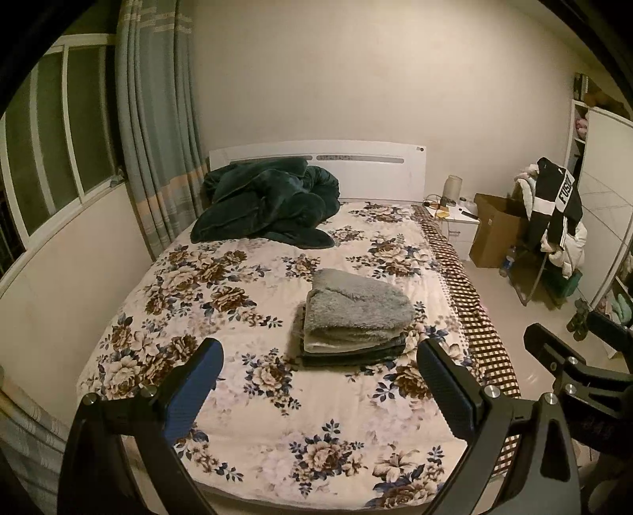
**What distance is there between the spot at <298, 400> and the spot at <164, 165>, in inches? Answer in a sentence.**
The distance from the spot at <298, 400> to the spot at <164, 165> is 57.3in.

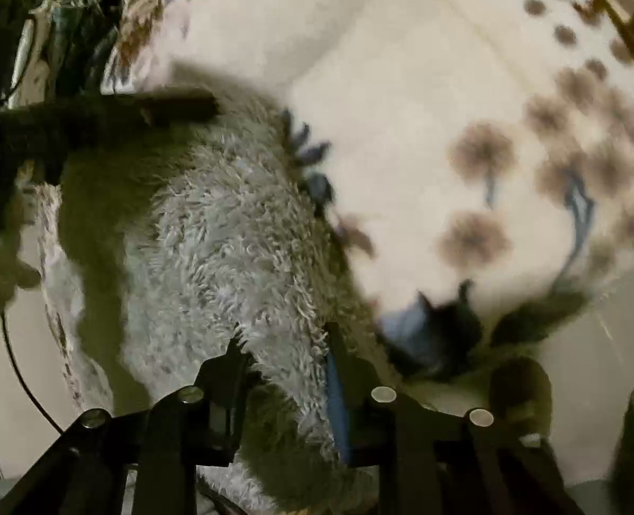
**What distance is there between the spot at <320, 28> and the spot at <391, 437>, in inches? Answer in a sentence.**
The distance from the spot at <320, 28> to the spot at <391, 437> is 6.2in.

